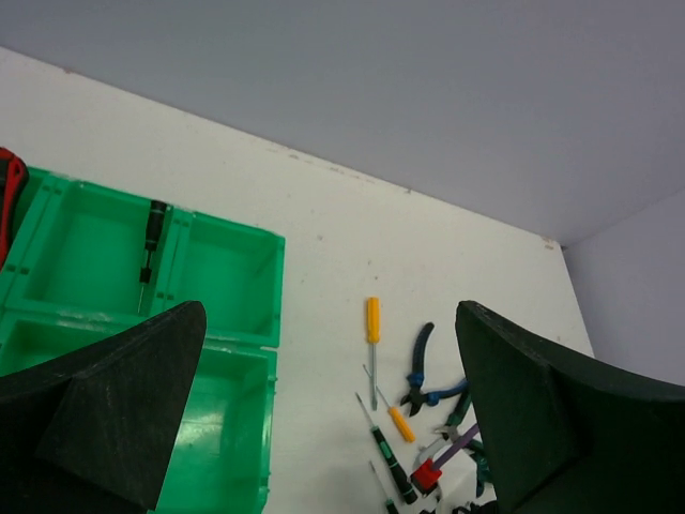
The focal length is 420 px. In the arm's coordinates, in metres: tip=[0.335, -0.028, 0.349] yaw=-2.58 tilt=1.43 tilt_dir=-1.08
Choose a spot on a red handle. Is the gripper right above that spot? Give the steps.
Red handle: at (9, 193)
Where the gripper would land: (168, 434)
Offset right in the image ≈ -0.193 m
Offset up in the image ≈ 0.192 m
Image right, in the arm's axes = (cos(yaw), sin(yaw)) = (cos(-2.58), sin(-2.58)) = (-0.846, -0.533)
Image up, in the arm's axes = (-sin(yaw), cos(yaw)) = (0.533, -0.846)
Move = offset right · image right + offset up · image up = -0.193 · (-0.846, -0.533) + 0.192 · (0.533, -0.846) = (0.266, -0.060) m
Target = tip + move = (0.335, -0.028) + (0.266, -0.060) = (0.601, -0.088) m
Length of the move = √(0.266² + (-0.060)²) = 0.273 m
Lined up (within 0.02 m)? 0.273 ≥ 0.02, so no
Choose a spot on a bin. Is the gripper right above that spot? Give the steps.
Bin: at (273, 289)
Where the gripper would land: (168, 434)
Offset right in the image ≈ 0.071 m
Offset up in the image ≈ 0.148 m
Image right, in the arm's axes = (cos(yaw), sin(yaw)) = (cos(-2.58), sin(-2.58)) = (-0.846, -0.533)
Image up, in the arm's axes = (-sin(yaw), cos(yaw)) = (0.533, -0.846)
Move = offset right · image right + offset up · image up = 0.071 · (-0.846, -0.533) + 0.148 · (0.533, -0.846) = (0.019, -0.163) m
Target = tip + move = (0.335, -0.028) + (0.019, -0.163) = (0.354, -0.191) m
Length of the move = √(0.019² + (-0.163)²) = 0.164 m
Lined up (within 0.02 m)? 0.164 ≥ 0.02, so no
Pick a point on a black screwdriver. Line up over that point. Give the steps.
Black screwdriver: at (153, 229)
Where the gripper would land: (168, 434)
Offset right in the image ≈ -0.064 m
Offset up in the image ≈ 0.201 m
Image right, in the arm's axes = (cos(yaw), sin(yaw)) = (cos(-2.58), sin(-2.58)) = (-0.846, -0.533)
Image up, in the arm's axes = (-sin(yaw), cos(yaw)) = (0.533, -0.846)
Move = offset right · image right + offset up · image up = -0.064 · (-0.846, -0.533) + 0.201 · (0.533, -0.846) = (0.161, -0.136) m
Target = tip + move = (0.335, -0.028) + (0.161, -0.136) = (0.496, -0.164) m
Length of the move = √(0.161² + (-0.136)²) = 0.211 m
Lined up before moving (within 0.02 m)? 0.211 ≥ 0.02, so no
